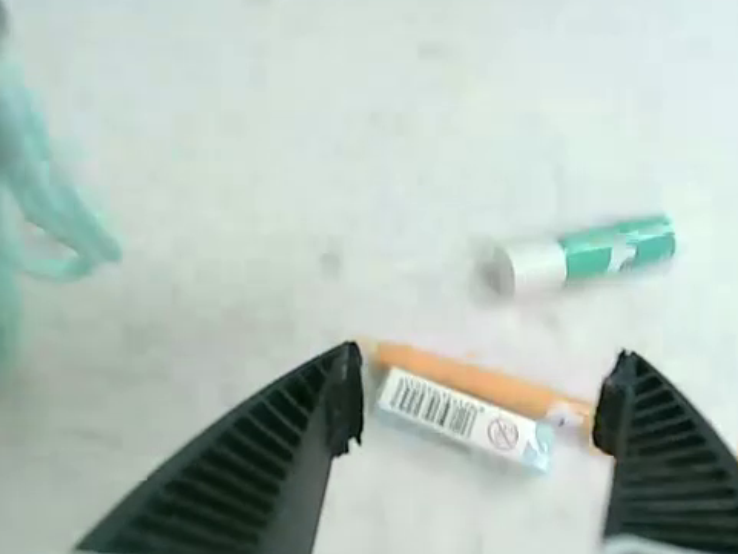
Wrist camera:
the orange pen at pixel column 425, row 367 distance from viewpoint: 283 millimetres
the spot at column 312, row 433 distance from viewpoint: 114 millimetres
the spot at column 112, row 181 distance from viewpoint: 312 millimetres
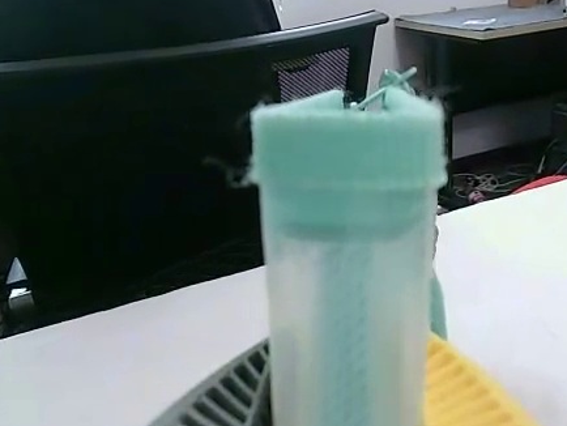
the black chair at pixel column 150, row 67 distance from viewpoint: 576 millimetres
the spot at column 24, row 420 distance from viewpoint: 407 millimetres
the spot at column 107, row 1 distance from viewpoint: 767 millimetres
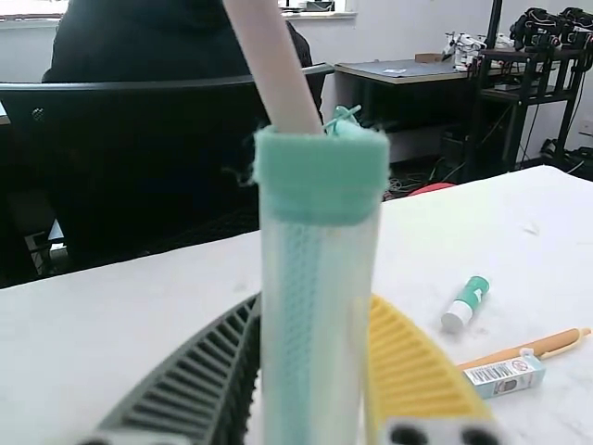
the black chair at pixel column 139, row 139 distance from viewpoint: 602 millimetres
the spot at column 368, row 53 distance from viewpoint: 2672 millimetres
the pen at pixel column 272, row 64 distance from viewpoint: 102 millimetres
